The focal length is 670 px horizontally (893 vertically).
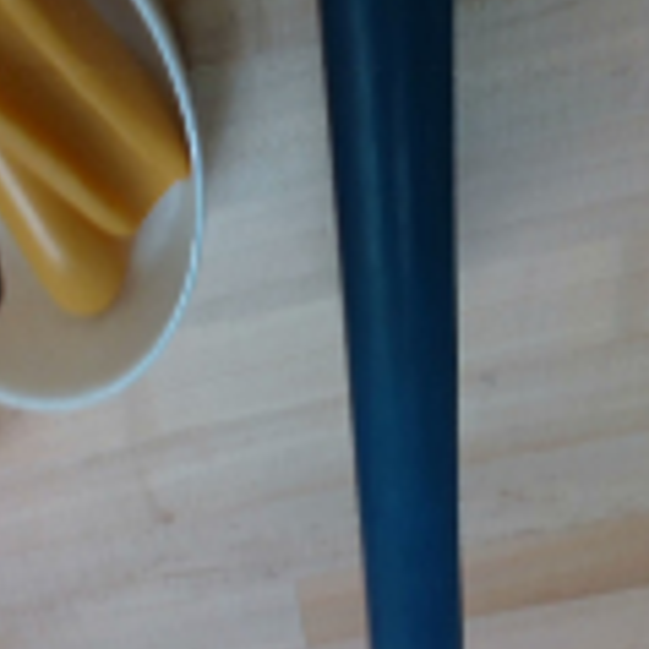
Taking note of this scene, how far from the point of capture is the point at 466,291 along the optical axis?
0.260 m

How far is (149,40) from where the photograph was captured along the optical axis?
205 millimetres

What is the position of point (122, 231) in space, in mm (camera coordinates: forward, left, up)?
(216, 64, 22)

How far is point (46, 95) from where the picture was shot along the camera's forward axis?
19.4 cm

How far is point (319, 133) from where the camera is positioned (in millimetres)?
233

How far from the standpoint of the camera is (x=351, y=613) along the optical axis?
0.324 m

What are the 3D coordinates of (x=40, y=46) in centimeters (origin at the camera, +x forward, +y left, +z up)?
(18.8, 7.9, 5.8)

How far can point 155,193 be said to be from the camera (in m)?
0.215

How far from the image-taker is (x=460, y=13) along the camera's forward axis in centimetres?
22.0

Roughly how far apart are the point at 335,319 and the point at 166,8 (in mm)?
103

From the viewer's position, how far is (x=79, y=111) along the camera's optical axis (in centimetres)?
19.8

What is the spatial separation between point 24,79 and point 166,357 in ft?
0.330

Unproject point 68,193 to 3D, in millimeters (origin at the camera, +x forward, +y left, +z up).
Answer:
(204, 77, 30)

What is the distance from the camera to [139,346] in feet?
0.708
